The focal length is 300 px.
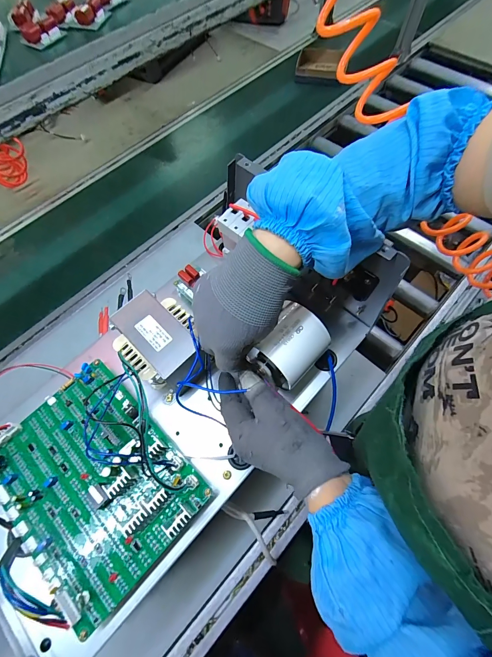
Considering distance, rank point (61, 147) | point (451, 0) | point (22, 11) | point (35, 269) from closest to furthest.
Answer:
point (22, 11)
point (35, 269)
point (61, 147)
point (451, 0)

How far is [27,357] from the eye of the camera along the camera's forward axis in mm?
653

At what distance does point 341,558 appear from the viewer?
0.781 feet

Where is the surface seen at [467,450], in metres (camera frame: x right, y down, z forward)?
(0.141, 0.077, 0.202)

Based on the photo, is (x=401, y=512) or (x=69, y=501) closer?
(x=401, y=512)

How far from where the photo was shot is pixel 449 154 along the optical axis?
249 millimetres

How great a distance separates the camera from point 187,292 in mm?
409

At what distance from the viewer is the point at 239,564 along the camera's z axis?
1.693 feet

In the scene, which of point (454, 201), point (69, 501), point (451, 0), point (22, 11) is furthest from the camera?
point (451, 0)

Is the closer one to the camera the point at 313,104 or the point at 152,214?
the point at 152,214

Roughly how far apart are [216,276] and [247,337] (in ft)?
0.197

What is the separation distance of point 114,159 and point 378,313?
933 mm

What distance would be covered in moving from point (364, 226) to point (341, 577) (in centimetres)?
27.0

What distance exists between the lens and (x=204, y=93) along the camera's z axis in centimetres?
100.6

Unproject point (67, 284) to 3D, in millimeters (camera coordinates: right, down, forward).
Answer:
(-440, -111, 721)

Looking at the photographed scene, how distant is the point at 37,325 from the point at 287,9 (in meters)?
1.589

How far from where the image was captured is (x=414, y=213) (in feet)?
0.908

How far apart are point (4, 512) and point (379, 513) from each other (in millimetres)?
357

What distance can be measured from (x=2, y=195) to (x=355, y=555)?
1.144 m

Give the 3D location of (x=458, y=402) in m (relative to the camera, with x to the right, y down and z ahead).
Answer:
(0.145, 0.050, 0.214)

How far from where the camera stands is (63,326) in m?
0.686

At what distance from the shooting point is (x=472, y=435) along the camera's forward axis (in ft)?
0.666

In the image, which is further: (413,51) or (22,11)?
(413,51)
